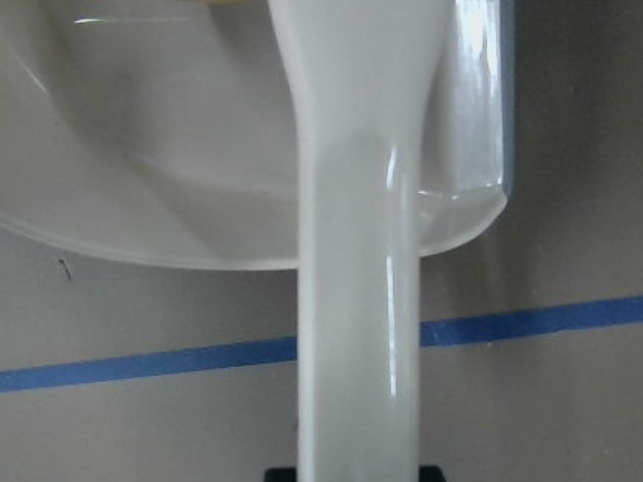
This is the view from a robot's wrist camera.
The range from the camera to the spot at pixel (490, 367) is 24.1 centimeters.
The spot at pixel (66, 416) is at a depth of 27.8 centimeters.
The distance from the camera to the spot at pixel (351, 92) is 13.4 centimeters.
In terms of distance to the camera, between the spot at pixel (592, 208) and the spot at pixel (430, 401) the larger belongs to the spot at pixel (430, 401).
